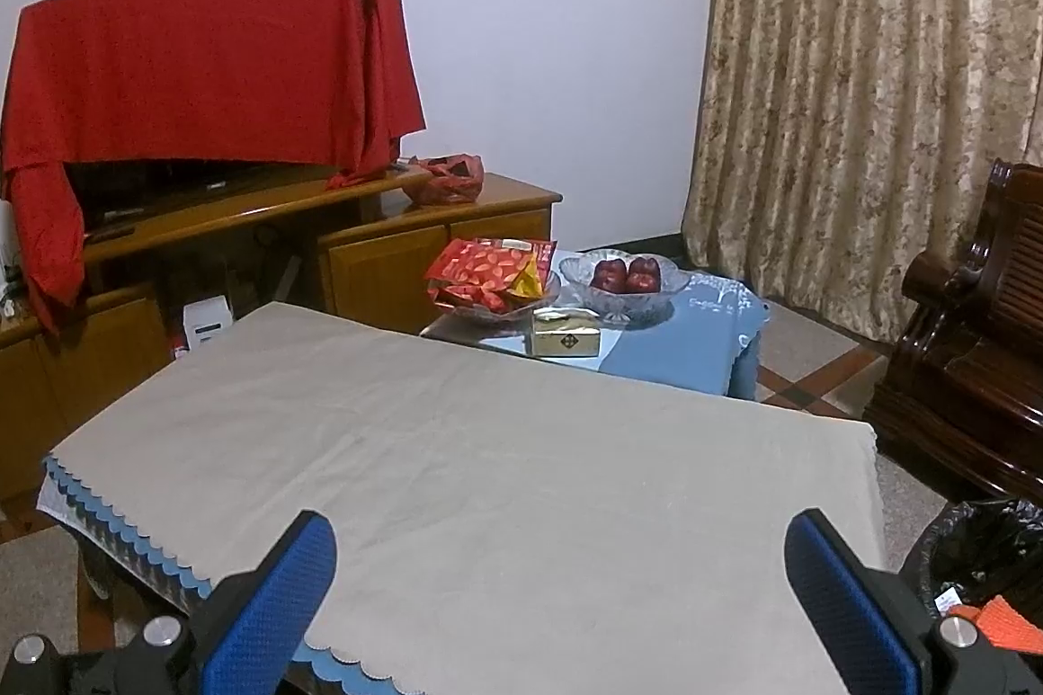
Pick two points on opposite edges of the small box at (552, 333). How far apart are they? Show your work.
Real span ~ 13.1 cm
Endpoints: (525, 333), (601, 333)
Apparent span = 601 - 525 = 76 px
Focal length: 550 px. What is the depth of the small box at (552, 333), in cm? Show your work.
Distance = focal length * real span / apparent span = 550 * 13.1 / 76 = 94.8 cm
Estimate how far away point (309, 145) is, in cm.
132.8
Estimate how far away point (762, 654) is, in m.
0.470
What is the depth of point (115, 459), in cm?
64.8
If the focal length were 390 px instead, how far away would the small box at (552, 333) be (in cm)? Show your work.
Distance = focal length * real span / apparent span = 390 * 13.1 / 76 = 67.2 cm
